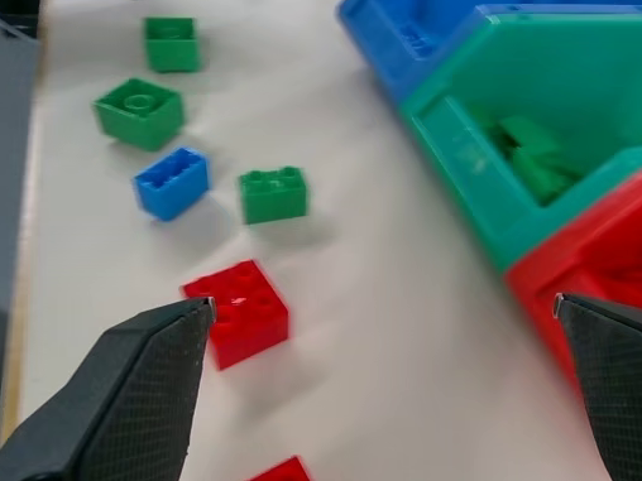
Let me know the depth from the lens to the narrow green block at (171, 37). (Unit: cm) About 32.3 centimetres
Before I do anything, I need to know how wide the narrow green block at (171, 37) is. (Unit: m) About 0.031 metres
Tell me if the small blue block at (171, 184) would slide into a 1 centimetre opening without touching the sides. No
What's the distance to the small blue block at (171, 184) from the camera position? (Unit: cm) About 23.2 centimetres
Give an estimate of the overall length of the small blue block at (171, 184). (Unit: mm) About 37 millimetres
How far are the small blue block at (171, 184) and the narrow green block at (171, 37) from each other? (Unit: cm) About 14.9 centimetres
